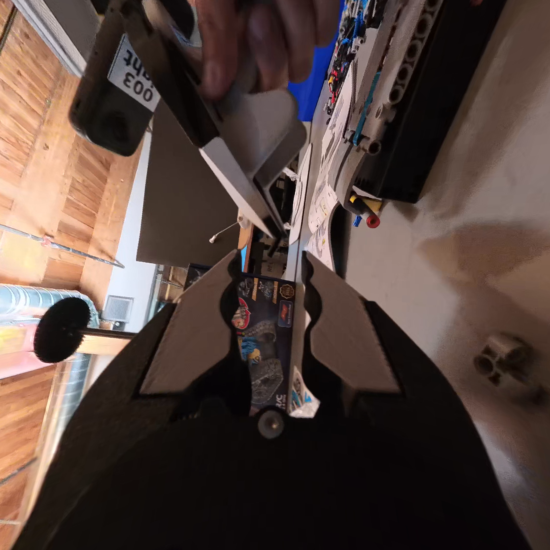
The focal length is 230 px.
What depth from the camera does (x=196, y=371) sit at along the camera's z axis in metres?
0.07

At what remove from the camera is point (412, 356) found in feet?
0.23

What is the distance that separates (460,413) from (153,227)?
2.131ft

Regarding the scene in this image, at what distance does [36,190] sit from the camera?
8.321ft

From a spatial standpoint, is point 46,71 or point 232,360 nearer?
point 232,360

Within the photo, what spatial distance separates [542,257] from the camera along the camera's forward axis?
0.238ft

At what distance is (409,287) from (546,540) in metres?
0.10

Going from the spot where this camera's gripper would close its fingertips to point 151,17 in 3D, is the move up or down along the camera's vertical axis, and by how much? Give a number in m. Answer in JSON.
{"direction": "up", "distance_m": 0.123}

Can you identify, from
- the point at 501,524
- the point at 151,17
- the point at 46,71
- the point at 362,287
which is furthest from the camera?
the point at 46,71

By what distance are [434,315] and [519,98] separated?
0.09 meters

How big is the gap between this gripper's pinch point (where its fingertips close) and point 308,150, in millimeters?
485

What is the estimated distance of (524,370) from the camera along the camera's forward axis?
7.3 cm

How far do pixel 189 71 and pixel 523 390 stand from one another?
0.656 feet

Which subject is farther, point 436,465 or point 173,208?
point 173,208

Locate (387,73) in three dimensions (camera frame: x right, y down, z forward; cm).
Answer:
(5.8, -10.5, 12.0)

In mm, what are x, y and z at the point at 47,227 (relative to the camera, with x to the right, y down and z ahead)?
(-2508, -528, 2540)

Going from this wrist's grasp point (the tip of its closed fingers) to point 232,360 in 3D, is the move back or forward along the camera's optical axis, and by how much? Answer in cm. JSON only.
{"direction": "back", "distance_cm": 8.2}

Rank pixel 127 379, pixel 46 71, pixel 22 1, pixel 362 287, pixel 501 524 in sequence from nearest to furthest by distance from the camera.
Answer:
pixel 501 524
pixel 127 379
pixel 362 287
pixel 22 1
pixel 46 71

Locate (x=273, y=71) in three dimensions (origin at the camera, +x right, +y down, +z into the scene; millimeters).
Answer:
(-1, -121, 138)

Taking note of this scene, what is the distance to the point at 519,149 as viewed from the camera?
0.08 meters

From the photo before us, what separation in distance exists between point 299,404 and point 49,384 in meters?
4.67

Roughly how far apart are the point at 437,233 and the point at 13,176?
3.81 metres

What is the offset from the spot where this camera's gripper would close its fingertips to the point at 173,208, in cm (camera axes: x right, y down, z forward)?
(-24.9, -14.7, 41.0)

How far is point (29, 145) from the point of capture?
8.405 feet

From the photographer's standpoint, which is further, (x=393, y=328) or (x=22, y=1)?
(x=22, y=1)

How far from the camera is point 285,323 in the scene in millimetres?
462

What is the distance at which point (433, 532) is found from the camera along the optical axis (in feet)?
0.12
